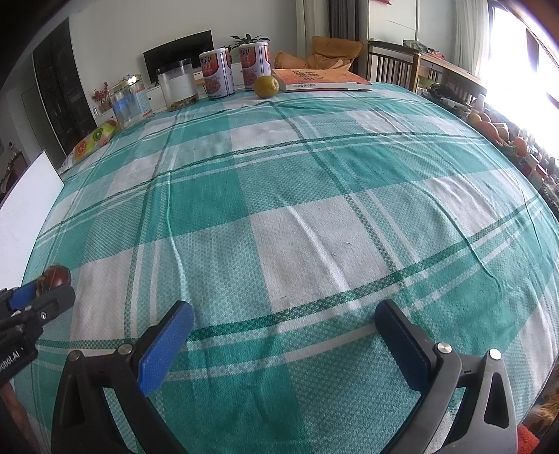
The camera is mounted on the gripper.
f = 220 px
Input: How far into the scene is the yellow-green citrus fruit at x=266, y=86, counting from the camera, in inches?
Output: 12.8 inches
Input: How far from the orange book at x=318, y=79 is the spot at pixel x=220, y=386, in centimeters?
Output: 51.2 centimeters
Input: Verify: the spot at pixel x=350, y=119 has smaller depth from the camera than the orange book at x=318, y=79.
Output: yes
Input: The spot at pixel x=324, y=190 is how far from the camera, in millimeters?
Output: 171 millimeters
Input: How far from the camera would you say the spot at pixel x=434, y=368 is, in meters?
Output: 0.052 meters
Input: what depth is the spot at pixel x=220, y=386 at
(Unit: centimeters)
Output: 8.8 centimeters
